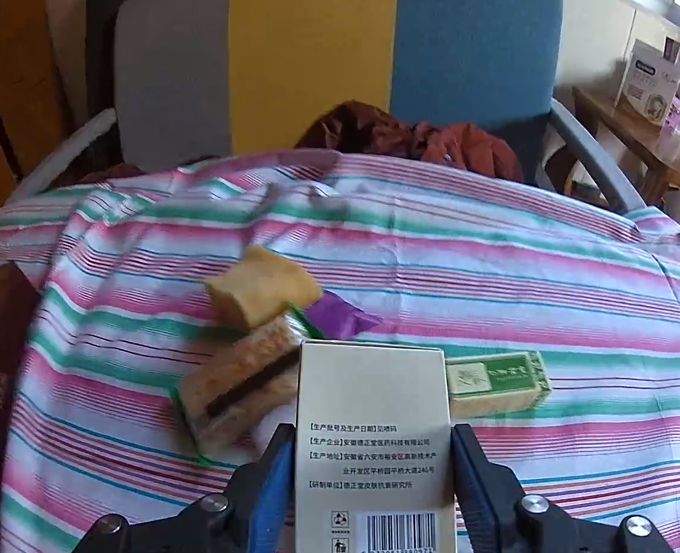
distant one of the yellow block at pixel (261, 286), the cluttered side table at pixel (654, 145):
cluttered side table
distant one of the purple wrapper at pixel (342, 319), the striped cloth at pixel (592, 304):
striped cloth
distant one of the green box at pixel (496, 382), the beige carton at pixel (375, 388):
green box
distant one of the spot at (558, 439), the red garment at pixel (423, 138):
red garment at pixel (423, 138)
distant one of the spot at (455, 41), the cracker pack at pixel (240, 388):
spot at (455, 41)
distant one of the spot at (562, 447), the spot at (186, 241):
spot at (186, 241)
